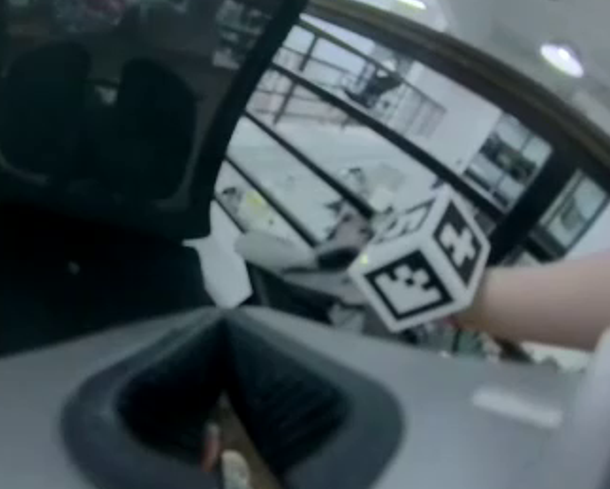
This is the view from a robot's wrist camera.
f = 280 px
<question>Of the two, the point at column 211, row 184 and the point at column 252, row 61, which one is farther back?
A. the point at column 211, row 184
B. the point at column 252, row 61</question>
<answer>A</answer>
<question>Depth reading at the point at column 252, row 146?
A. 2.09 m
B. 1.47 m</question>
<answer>A</answer>
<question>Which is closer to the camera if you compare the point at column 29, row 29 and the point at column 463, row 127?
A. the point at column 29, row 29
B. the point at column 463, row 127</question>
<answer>A</answer>
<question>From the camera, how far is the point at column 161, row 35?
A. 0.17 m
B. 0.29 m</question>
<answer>B</answer>
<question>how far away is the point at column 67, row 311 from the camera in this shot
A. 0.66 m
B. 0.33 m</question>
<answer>B</answer>
